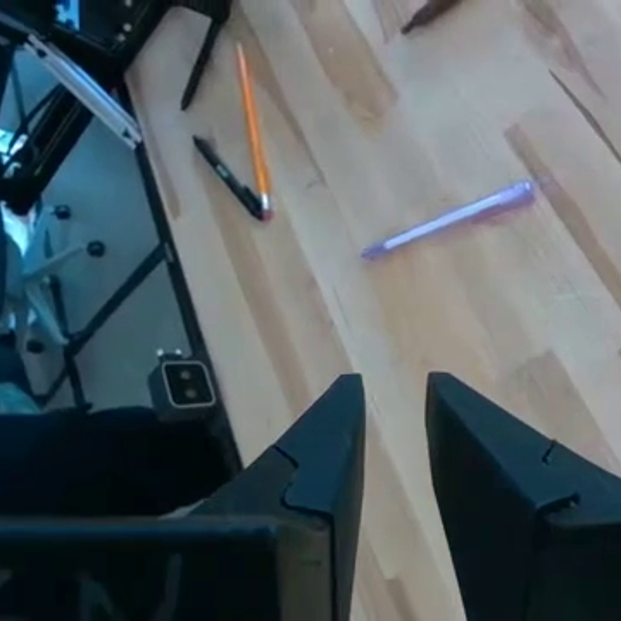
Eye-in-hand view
Suppose the purple pen at pixel column 514, row 197 was accidentally set down in the black pen at pixel column 238, row 188's spot. To return it, should it go left or right in this view?
Answer: right
Turn this picture through a full turn: is the purple pen at pixel column 514, row 197 then on the left or right of it?
Answer: right
Would `dist(the black pen at pixel column 238, row 188) < dist(the purple pen at pixel column 514, row 197)` evaluate to true, with dist measured from the camera?
Answer: no
Would the purple pen at pixel column 514, row 197 take up less of the picture if it were relocated to the black pen at pixel column 238, row 188's position?
Answer: yes
